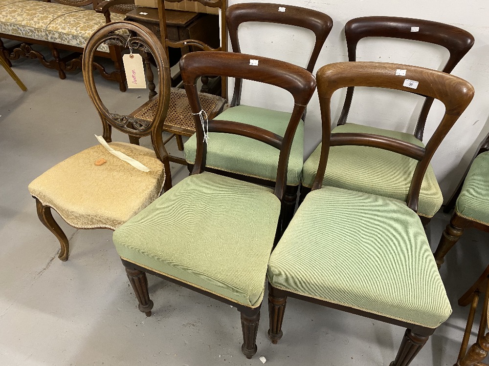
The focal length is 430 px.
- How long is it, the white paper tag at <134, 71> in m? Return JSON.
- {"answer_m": 0.12}
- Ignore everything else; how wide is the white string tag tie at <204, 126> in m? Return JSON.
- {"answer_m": 0.02}
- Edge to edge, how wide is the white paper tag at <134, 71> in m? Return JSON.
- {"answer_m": 0.06}
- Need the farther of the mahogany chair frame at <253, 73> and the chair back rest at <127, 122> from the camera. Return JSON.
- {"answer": "chair back rest"}
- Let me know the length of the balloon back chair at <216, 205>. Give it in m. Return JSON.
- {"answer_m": 0.75}
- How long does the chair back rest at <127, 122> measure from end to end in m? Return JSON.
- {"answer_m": 0.53}
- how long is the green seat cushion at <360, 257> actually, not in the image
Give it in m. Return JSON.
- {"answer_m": 0.43}
